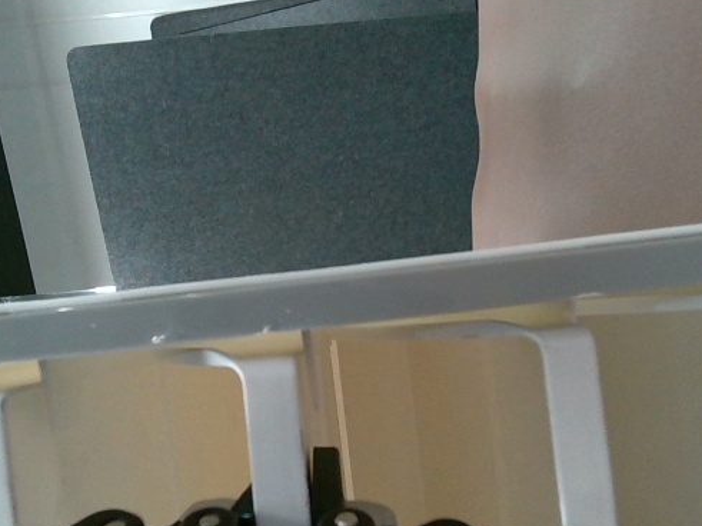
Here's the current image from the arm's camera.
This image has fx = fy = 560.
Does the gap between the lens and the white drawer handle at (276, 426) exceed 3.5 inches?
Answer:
yep
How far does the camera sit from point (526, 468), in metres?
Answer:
Maybe 0.161 metres.
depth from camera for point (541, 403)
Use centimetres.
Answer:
The depth is 14.2 centimetres.
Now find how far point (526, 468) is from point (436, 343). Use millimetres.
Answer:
approx 67 millimetres
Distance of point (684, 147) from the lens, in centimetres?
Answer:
Approximately 22.7 centimetres.
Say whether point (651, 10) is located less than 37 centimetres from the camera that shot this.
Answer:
yep
